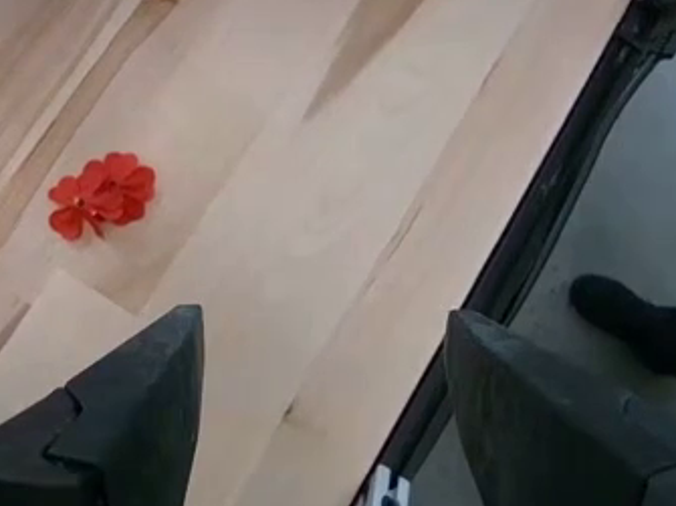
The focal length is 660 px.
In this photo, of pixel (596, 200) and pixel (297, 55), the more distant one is pixel (596, 200).
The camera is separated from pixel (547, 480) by 8.1 centimeters.
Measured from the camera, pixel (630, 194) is 135.3 centimeters away.
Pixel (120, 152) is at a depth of 31.6 centimeters.
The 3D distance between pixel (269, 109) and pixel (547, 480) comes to 28.2 centimeters.
